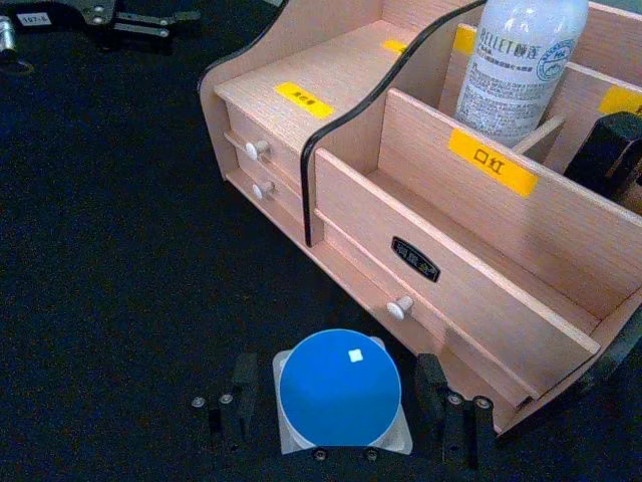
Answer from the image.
which one closer to camera, the watermelon frost near (339, 387) or the white-knobbed drawers near (400, 304)? The watermelon frost
What's the depth of the spot at (464, 391) in this frame? About 216 mm
Which is closer: the spot at (492, 368), the spot at (79, 154)? The spot at (492, 368)
Need to know the nearer one: the spot at (532, 307) or the spot at (33, 286). The spot at (532, 307)
What is the distance between the camera and the spot at (260, 59)? About 290 mm
distance from camera to the spot at (406, 171)? About 254 mm
Determine the distance from the white-knobbed drawers near (400, 304) to the watermelon frost near (339, 387). About 76 mm
